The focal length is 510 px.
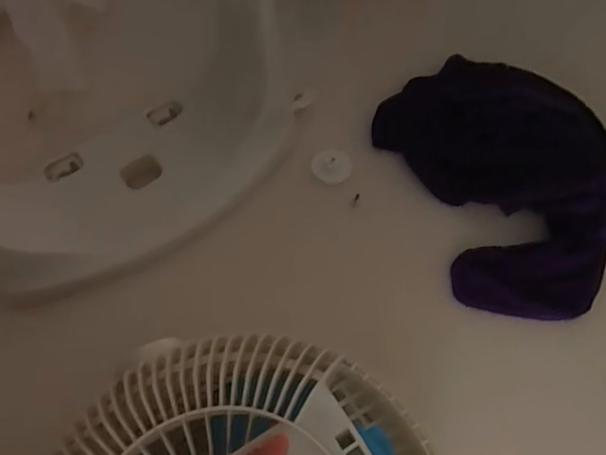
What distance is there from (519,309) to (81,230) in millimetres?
334

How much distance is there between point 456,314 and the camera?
41.0 cm

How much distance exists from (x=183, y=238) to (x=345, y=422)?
0.759ft

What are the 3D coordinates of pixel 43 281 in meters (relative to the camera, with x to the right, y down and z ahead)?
(-0.189, 0.039, 0.375)

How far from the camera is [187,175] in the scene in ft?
1.418

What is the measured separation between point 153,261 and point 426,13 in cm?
46.0

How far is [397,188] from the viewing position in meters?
0.438

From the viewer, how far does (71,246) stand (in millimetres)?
382

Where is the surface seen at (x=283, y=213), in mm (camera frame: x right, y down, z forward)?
(-17, -12, 432)

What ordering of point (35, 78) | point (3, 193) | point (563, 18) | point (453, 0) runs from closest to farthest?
point (3, 193) < point (35, 78) < point (453, 0) < point (563, 18)

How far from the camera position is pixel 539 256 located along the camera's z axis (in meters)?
0.384

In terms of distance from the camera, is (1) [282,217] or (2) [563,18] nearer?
(1) [282,217]

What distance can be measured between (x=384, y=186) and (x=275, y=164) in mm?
95

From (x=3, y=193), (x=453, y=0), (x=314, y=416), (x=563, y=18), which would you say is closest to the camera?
(x=314, y=416)

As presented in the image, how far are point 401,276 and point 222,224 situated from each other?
0.153 meters

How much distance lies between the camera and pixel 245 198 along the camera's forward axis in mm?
428

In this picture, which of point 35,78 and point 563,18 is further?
point 563,18

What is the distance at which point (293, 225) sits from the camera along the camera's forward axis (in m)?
0.430

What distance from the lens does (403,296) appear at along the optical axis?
419 millimetres

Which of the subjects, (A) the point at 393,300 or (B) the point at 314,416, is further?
(A) the point at 393,300

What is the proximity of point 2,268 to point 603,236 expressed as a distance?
0.435 meters

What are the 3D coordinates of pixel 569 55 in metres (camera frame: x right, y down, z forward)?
(0.404, -0.261, 0.778)

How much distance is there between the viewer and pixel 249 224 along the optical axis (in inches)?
16.78
